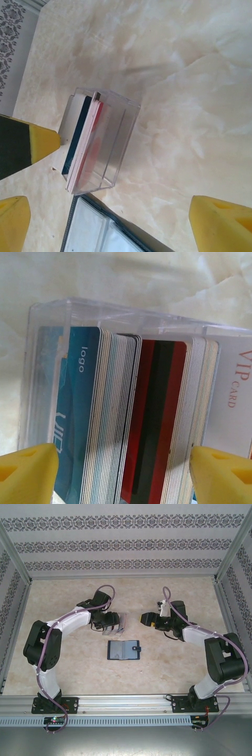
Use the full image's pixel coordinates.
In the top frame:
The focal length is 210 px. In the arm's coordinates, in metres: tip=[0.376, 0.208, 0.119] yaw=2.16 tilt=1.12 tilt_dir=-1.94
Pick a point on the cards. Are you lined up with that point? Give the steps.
Cards: pixel (80, 139)
Where the gripper would land if lowered vertically: (215, 207)
Offset right in the picture: about -0.075 m
Offset up in the picture: about 0.057 m
Picture right, in the arm's axes = (cos(yaw), sin(yaw)) = (cos(2.16), sin(2.16)) = (-0.556, 0.831)
Picture up, in the arm's axes = (-sin(yaw), cos(yaw)) = (-0.831, -0.556)
Move = offset right * picture right + offset up * picture up = -0.075 * (-0.556, 0.831) + 0.057 * (-0.831, -0.556) = (-0.006, -0.094) m
Goal = tip + move = (0.376, 0.208) + (-0.006, -0.094) = (0.370, 0.114) m
Distance to move = sqrt((-0.006)^2 + (-0.094)^2) = 0.094 m
Lined up (within 0.02 m)? 0.094 >= 0.02, so no
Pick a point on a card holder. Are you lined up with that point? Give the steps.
Card holder: pixel (93, 231)
Where the gripper would land if lowered vertically: (215, 207)
Offset right in the picture: about -0.140 m
Offset up in the picture: about -0.024 m
Picture right, in the arm's axes = (cos(yaw), sin(yaw)) = (cos(2.16), sin(2.16)) = (-0.556, 0.831)
Picture up, in the arm's axes = (-sin(yaw), cos(yaw)) = (-0.831, -0.556)
Move = offset right * picture right + offset up * picture up = -0.140 * (-0.556, 0.831) + (-0.024) * (-0.831, -0.556) = (0.098, -0.103) m
Goal = tip + move = (0.376, 0.208) + (0.098, -0.103) = (0.474, 0.105) m
Distance to move = sqrt(0.098^2 + (-0.103)^2) = 0.142 m
Lined up (within 0.02 m)? 0.142 >= 0.02, so no
